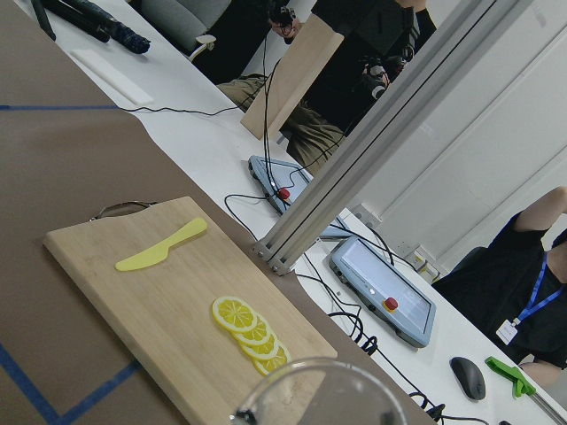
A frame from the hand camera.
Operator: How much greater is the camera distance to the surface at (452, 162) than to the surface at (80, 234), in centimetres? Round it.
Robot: approximately 184 cm
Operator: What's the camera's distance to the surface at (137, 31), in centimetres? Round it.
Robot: approximately 136 cm
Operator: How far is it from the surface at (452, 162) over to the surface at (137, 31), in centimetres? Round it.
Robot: approximately 175 cm
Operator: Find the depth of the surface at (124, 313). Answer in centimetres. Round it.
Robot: approximately 42 cm
